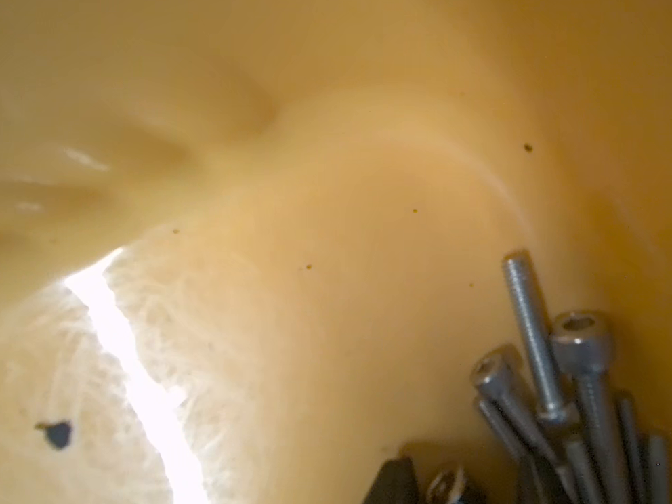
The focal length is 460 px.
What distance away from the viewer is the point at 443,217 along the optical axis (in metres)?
0.094

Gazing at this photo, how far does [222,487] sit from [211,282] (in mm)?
39

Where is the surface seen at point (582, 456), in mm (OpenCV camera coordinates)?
(54, 42, 94)

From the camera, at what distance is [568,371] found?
0.305 feet

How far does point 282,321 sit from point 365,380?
0.020 metres

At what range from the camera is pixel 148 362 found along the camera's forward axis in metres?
0.103

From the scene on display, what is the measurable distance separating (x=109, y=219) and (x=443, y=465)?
0.265ft

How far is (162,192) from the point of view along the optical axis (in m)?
0.099

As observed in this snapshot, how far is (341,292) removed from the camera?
3.86 inches

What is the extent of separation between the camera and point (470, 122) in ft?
0.299

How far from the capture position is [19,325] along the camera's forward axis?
0.104 m

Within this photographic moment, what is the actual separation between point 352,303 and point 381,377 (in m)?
0.016

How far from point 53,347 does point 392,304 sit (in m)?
0.064

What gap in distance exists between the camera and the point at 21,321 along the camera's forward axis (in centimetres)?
10.4

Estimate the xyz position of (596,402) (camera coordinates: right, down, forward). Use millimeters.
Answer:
(57, 31, 93)

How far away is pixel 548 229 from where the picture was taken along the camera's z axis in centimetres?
9.3

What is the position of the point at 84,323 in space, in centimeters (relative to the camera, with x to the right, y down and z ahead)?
(-4.5, 1.2, 10.3)
